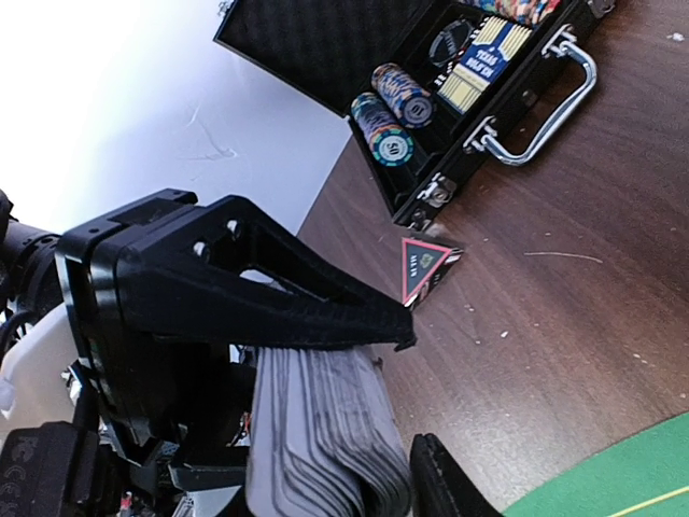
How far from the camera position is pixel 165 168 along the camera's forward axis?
1.681ft

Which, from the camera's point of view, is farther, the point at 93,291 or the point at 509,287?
the point at 509,287

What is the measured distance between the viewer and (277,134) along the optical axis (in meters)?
0.524

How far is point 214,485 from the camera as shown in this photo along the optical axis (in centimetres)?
11.3

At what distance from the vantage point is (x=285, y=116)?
1.677 ft

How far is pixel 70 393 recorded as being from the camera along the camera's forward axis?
0.302ft

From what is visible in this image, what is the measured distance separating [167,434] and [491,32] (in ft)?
1.148

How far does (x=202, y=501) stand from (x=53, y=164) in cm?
70.4

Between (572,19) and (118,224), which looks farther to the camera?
(572,19)

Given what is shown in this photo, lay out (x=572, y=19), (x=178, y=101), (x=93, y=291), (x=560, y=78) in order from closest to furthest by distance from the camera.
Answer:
(x=93, y=291) < (x=572, y=19) < (x=560, y=78) < (x=178, y=101)

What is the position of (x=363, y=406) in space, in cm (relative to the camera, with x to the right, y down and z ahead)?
(0.3, 3.5, 8.0)

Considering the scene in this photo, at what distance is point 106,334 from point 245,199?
69 mm

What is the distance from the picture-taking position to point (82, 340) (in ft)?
0.292

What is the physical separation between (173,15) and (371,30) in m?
0.275

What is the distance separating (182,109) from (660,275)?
56.8 centimetres

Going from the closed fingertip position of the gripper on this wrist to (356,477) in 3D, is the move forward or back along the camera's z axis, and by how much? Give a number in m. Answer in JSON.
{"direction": "back", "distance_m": 0.025}

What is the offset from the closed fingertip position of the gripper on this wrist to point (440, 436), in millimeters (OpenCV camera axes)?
(63, 74, 141)

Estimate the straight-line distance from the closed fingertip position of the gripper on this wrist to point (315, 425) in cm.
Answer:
2.8

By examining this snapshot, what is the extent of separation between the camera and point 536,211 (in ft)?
0.728

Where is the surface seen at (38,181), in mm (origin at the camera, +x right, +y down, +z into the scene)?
(-515, -122, 445)

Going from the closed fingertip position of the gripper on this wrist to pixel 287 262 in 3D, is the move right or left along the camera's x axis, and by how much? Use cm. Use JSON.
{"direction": "left", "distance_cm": 2.2}

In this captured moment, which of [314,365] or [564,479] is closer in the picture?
[314,365]

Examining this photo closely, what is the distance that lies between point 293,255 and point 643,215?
18.6cm

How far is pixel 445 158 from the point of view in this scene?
0.265 m

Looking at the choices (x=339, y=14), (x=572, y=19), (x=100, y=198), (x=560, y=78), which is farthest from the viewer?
(x=100, y=198)

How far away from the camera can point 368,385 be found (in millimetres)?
88

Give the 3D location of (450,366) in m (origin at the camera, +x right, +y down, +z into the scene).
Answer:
(0.073, 0.080, 0.248)
